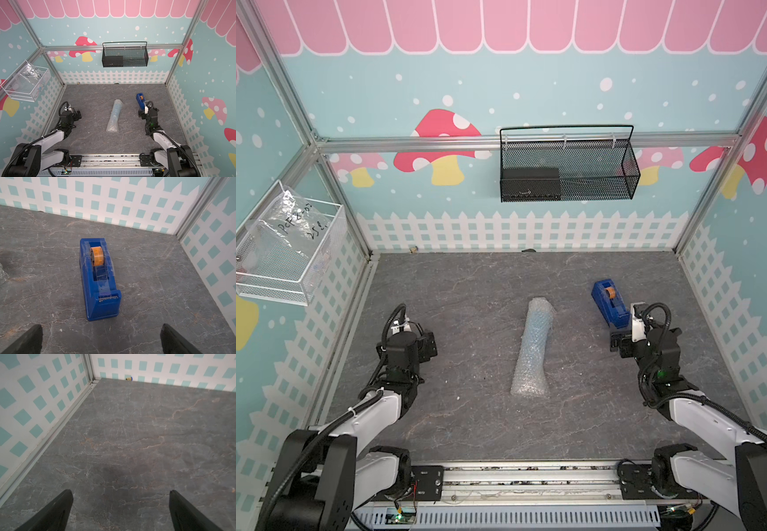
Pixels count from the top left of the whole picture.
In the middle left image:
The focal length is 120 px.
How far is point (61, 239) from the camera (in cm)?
36.3
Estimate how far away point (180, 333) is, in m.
0.23
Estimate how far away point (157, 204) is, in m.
0.45
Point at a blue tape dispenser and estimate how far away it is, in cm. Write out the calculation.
Pixel: (100, 280)
Opposite edges: (94, 238), (105, 318)
Apparent size = √((105 − 94)² + (318 − 238)²) = 81 px
Actual size ≈ 16.0 cm
Depth = focal length × actual size / apparent size = 120 × 16.0 / 81 = 23.7 cm
